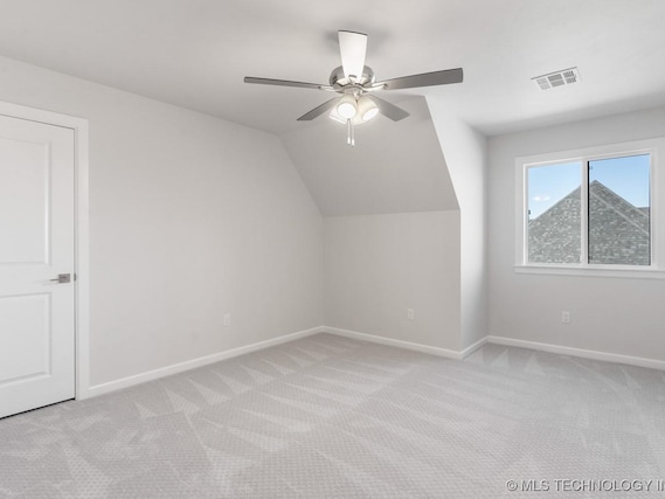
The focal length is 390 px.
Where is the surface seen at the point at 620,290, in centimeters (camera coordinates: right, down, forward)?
(282, 40, 375)

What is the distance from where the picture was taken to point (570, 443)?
229 cm

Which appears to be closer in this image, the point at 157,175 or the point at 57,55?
the point at 57,55

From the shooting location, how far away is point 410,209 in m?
4.35

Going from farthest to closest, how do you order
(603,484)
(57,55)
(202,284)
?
(202,284), (57,55), (603,484)

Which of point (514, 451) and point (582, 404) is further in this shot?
point (582, 404)

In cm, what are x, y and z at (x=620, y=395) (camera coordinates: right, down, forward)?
(223, 113, 296)

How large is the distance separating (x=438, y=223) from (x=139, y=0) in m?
3.16

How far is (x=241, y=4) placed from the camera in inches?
81.5

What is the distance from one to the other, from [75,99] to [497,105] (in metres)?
3.48

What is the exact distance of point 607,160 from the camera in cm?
388

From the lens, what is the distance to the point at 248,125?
13.6 ft

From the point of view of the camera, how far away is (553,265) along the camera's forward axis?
163 inches

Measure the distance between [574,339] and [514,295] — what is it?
2.38ft

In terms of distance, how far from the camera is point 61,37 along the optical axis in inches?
95.7

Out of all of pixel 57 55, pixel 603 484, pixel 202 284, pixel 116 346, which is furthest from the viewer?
pixel 202 284

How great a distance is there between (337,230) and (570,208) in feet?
8.80

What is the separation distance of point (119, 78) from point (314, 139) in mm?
1908

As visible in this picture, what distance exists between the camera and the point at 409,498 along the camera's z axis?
1.85 metres

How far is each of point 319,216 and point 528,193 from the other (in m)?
2.55

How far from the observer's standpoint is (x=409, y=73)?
2.84 metres

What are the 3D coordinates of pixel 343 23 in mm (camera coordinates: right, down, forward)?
(61, -1278, 2208)

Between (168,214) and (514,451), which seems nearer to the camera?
(514,451)
